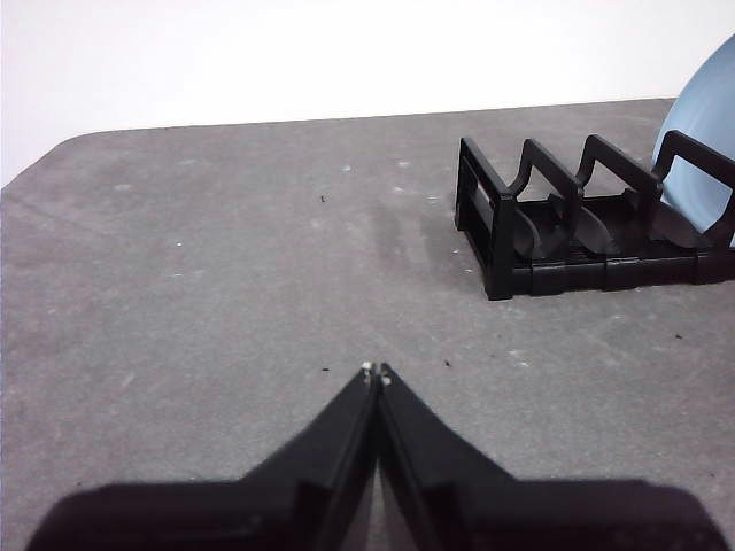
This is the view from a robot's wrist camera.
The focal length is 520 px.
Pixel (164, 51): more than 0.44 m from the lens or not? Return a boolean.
True
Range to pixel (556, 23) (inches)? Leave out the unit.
29
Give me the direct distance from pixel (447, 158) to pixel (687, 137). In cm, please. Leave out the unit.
26
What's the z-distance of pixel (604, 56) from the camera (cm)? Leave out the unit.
76
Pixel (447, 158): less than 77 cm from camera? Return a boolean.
True
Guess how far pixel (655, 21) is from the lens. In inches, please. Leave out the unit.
29
